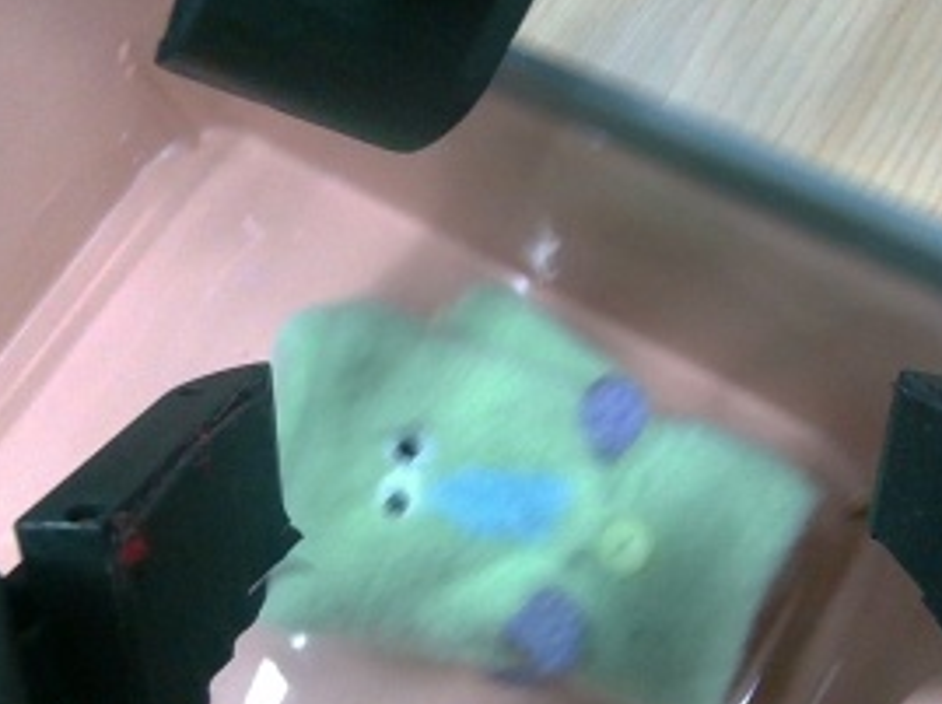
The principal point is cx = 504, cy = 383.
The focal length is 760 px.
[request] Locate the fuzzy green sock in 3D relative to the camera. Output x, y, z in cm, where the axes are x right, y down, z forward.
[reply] (0.9, 2.9, 14.7)
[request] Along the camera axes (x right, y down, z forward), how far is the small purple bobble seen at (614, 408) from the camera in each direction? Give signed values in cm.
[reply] (2.2, 0.5, 15.2)
